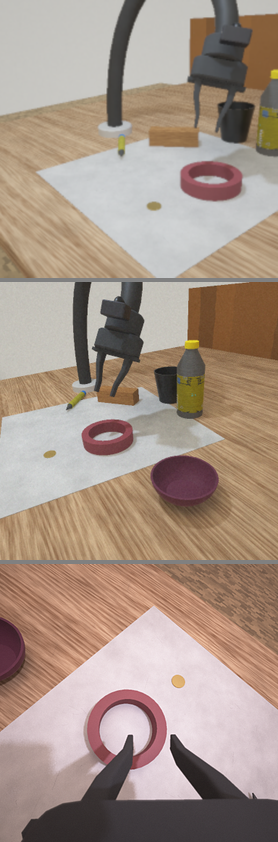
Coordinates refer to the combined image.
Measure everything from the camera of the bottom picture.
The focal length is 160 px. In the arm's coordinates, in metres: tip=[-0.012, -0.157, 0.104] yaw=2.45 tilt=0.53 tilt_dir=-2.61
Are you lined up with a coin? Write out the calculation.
Coin: pixel (178, 681)
Where the gripper would land: (133, 745)
Error right in the picture: about 0.074 m
Error up in the picture: about 0.103 m
Picture right, in the arm's axes = (cos(yaw), sin(yaw)) = (cos(2.45), sin(2.45)) = (-0.770, 0.638)
Picture up, in the arm's axes = (-sin(yaw), cos(yaw)) = (-0.638, -0.770)
Move = error right * picture right + error up * picture up = 0.074 * (-0.770, 0.638) + 0.103 * (-0.638, -0.770) = (-0.123, -0.032) m
New position = tip + move = (-0.012, -0.157) + (-0.123, -0.032) = (-0.135, -0.189) m
Distance to move = sqrt((-0.123)^2 + (-0.032)^2) = 0.127 m
Lined up (within 0.02 m)? 0.127 >= 0.02, so no
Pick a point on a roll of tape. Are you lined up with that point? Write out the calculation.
Roll of tape: pixel (141, 703)
Where the gripper would land: (133, 745)
Error right in the picture: about 0.007 m
Error up in the picture: about 0.056 m
Picture right, in the arm's axes = (cos(yaw), sin(yaw)) = (cos(2.45), sin(2.45)) = (-0.770, 0.638)
Picture up, in the arm's axes = (-sin(yaw), cos(yaw)) = (-0.638, -0.770)
Move = error right * picture right + error up * picture up = 0.007 * (-0.770, 0.638) + 0.056 * (-0.638, -0.770) = (-0.041, -0.039) m
New position = tip + move = (-0.012, -0.157) + (-0.041, -0.039) = (-0.053, -0.196) m
Distance to move = sqrt((-0.041)^2 + (-0.039)^2) = 0.057 m
Lined up (within 0.02 m)? 0.057 >= 0.02, so no
